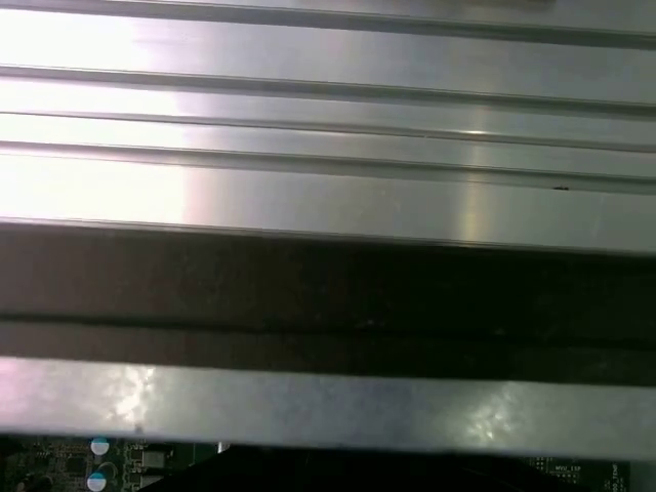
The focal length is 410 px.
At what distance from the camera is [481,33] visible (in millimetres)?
217

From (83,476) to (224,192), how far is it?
0.147 metres

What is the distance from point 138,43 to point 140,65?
1.2cm

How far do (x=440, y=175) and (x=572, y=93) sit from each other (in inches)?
3.24

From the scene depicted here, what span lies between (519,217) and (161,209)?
191 mm

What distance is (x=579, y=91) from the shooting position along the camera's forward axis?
0.214 m

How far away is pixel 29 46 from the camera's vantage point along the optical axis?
0.701ft

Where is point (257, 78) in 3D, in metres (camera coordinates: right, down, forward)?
(-0.036, -0.091, 0.216)

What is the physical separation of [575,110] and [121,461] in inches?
11.14

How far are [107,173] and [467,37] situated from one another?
8.12 inches

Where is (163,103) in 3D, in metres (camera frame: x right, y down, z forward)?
(-0.086, -0.078, 0.215)

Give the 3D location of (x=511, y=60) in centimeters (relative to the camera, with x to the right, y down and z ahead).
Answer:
(9.9, -10.1, 21.6)

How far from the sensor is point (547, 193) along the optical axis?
21.8cm

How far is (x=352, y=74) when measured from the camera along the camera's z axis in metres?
0.216

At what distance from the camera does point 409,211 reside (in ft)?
0.714

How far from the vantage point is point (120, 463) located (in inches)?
7.00

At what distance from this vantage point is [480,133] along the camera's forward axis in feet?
0.704

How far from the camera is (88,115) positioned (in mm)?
214
